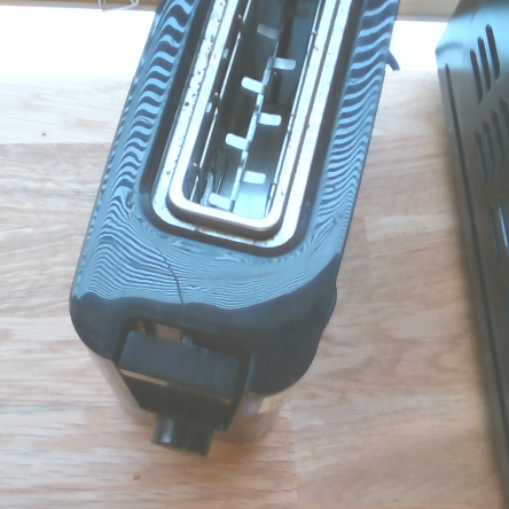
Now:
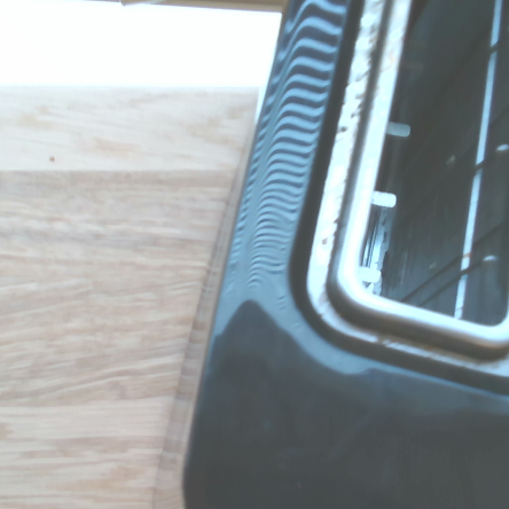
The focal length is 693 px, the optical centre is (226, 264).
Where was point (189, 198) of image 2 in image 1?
hidden
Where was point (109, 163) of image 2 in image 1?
[87, 136]
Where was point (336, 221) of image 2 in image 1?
[187, 164]
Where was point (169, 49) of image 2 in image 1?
[136, 46]
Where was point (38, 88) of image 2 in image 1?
[33, 79]
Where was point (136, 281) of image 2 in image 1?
hidden
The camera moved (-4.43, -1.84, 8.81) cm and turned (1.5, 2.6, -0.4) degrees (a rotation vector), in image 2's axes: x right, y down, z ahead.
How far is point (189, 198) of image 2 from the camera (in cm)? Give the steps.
In image 1: hidden, so can't triangulate
Depth by eye ≈ 30.0 cm
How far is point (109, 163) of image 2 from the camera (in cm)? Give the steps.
In image 1: (87, 136)
Lens distortion: small
Without the rotation = (87, 136) rotated by (-1.5, -2.6, 0.4) degrees = (56, 152)
Disparity in x = 56 - 109 = -53 px
Pixels from centre = 56 - 226 = -170 px
Depth = (focal length * move right - pixels from centre * move ahead) / disparity = (693 * (-4.43) - (-170) * 8.81) / (-53) = (-3069.99 - (-1497.7)) / (-53) = -1572.29 / (-53) = 29.7 cm
